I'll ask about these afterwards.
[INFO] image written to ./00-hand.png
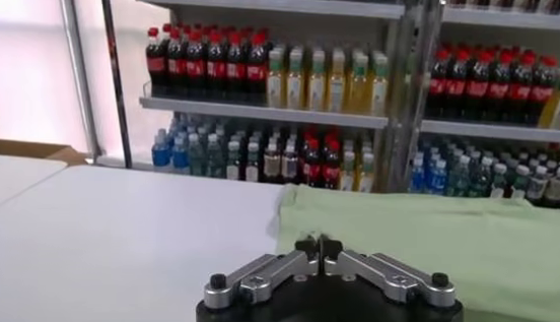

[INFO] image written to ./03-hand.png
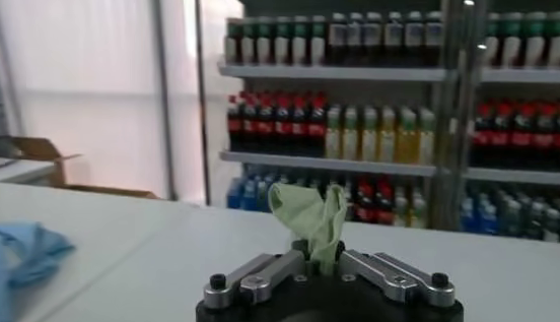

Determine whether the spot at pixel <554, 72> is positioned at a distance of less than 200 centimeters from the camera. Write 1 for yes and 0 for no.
1
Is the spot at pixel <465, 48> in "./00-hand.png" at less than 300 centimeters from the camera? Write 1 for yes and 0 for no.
1
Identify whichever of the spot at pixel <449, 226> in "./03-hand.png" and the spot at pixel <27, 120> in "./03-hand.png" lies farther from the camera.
the spot at pixel <27, 120> in "./03-hand.png"
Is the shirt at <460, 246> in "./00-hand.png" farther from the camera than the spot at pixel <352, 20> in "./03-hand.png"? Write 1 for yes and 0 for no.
0
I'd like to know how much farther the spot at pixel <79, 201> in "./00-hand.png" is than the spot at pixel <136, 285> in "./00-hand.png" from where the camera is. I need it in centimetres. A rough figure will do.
roughly 13 centimeters
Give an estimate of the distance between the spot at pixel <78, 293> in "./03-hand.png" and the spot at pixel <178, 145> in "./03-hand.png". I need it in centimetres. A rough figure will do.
roughly 184 centimeters
